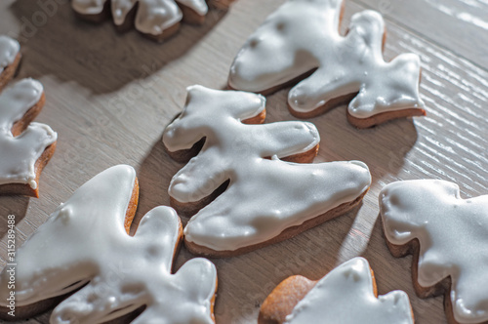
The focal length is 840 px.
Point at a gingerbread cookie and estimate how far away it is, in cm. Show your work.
Position in the image: (251, 174)
Edges: (163, 141), (350, 207)
Apparent span = sqrt((350 - 163)**2 + (207 - 141)**2) = 198 px
True span ~ 7.3 cm
Depth = focal length * true span / apparent span = 840 * 7.3 / 198 = 31.0 cm
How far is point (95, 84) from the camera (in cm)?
35.3
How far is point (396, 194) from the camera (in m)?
0.306
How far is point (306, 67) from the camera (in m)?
0.342
